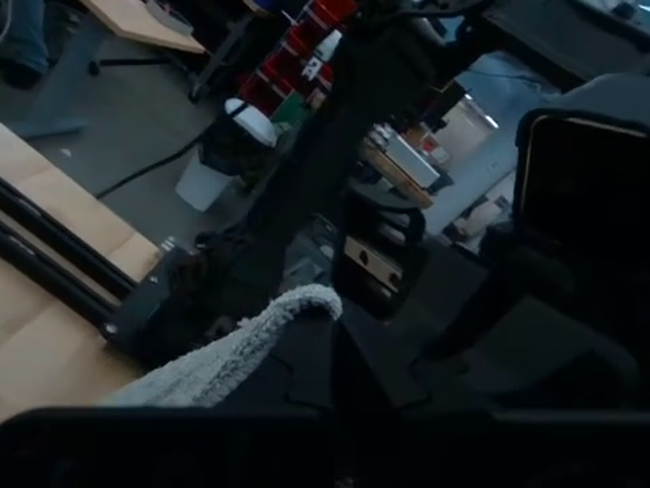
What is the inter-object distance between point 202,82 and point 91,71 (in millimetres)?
1177

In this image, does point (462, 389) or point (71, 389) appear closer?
point (462, 389)

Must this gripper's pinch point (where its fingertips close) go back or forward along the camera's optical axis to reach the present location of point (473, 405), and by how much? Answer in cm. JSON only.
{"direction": "back", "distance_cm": 5.1}

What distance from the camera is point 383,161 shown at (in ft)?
7.214

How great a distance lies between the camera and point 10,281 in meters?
0.399

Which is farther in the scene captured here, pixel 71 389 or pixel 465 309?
pixel 71 389

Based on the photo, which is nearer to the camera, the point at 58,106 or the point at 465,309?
the point at 465,309

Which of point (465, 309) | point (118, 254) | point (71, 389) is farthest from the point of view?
point (118, 254)

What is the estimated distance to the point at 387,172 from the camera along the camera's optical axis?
221.5cm

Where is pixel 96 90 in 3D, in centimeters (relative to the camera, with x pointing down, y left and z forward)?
(-98.3, 145.8, 269.8)

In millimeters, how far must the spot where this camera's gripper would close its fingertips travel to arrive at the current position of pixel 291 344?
32

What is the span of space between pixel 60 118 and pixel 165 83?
5.973 feet

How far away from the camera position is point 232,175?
244.9 cm

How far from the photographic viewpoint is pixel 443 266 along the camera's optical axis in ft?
0.499

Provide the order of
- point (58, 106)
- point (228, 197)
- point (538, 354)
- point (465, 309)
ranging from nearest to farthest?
point (538, 354) → point (465, 309) → point (58, 106) → point (228, 197)

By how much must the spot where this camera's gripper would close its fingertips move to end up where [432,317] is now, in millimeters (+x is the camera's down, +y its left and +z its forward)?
(3, -32, 33)

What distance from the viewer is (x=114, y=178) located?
7.133 feet

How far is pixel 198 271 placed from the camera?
405mm

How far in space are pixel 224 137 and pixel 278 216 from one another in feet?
7.008

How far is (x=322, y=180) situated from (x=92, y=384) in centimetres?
28.4

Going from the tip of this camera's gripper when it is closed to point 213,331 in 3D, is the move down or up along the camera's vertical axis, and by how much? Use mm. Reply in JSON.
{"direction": "down", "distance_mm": 69}

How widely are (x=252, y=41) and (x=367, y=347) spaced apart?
4165 millimetres

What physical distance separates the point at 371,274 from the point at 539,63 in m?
0.182

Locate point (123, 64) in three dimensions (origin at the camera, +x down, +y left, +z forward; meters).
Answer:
(-1.415, 1.586, 3.346)

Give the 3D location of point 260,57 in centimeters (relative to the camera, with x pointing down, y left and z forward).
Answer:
(-166.0, 57.7, 388.3)

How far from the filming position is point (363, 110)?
0.372 metres

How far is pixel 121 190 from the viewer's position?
2.140 m
